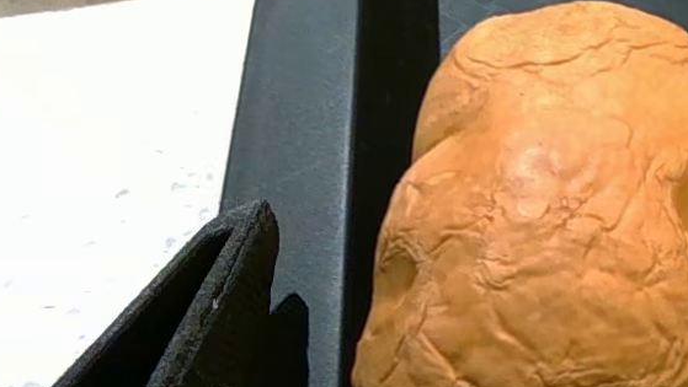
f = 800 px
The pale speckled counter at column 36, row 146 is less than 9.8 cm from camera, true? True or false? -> False.
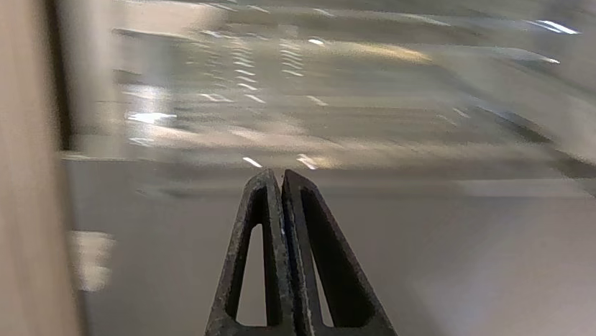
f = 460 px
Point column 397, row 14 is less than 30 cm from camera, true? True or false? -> False.
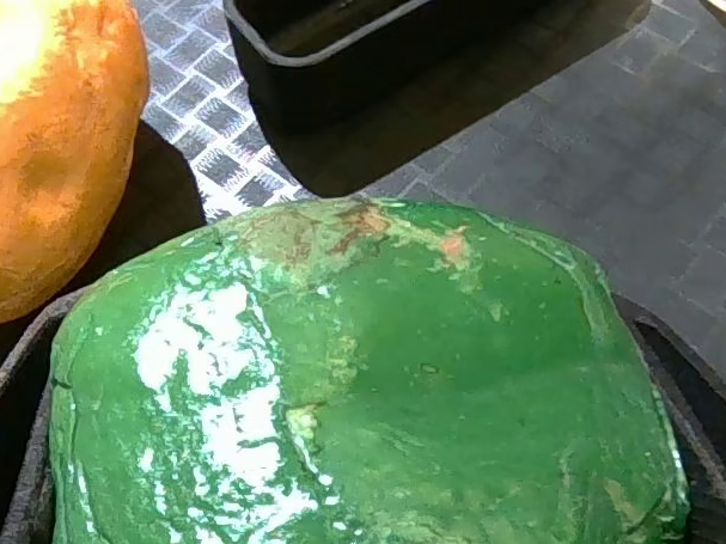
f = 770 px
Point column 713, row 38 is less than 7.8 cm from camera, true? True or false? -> False.
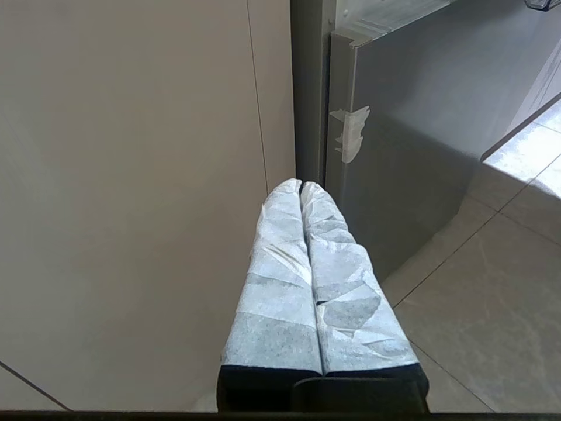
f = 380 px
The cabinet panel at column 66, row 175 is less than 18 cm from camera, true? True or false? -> False.
